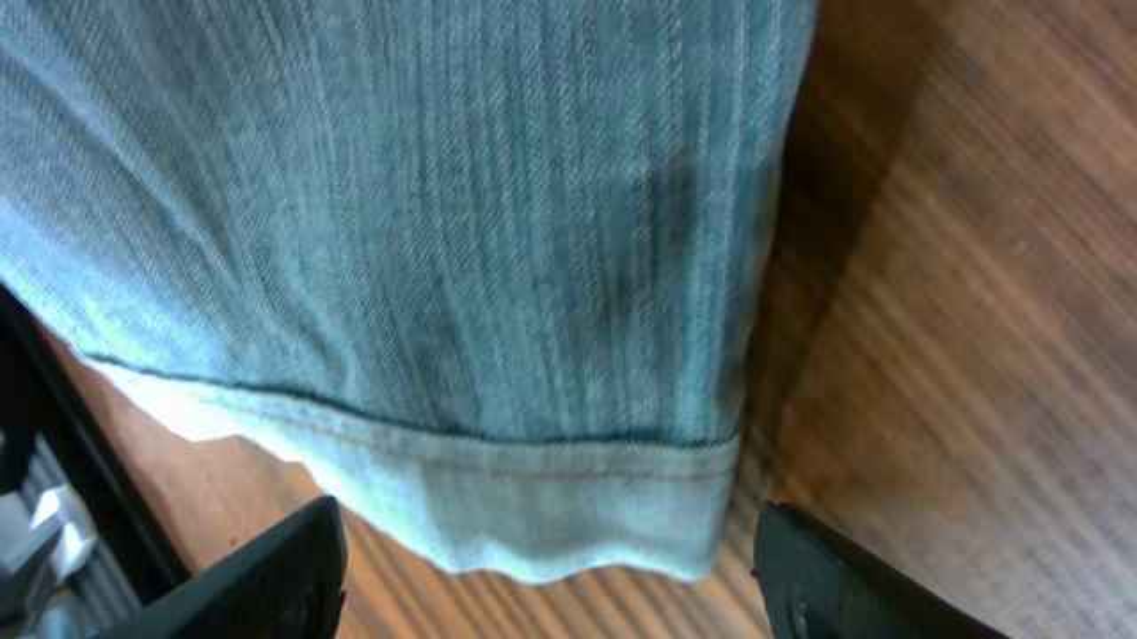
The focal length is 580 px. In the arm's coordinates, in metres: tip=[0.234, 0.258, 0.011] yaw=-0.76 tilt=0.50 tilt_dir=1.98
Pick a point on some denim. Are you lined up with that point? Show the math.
Denim: at (388, 219)
Going straight down, the gripper lands at: (579, 509)
Error right in the picture ≈ -0.023 m
Error up in the picture ≈ 0.050 m
Picture right, in the arm's axes = (cos(yaw), sin(yaw)) = (cos(-0.76), sin(-0.76)) = (0.725, -0.689)
Picture up, in the arm's axes = (-sin(yaw), cos(yaw)) = (0.689, 0.725)
Move = error right · picture right + error up · picture up = -0.023 · (0.725, -0.689) + 0.050 · (0.689, 0.725) = (0.018, 0.052) m
Goal = tip + move = (0.234, 0.258) + (0.018, 0.052) = (0.252, 0.310) m
Distance to move = √(0.018² + 0.052²) = 0.055 m
Lined up (within 0.02 m)? 0.055 ≥ 0.02, so no
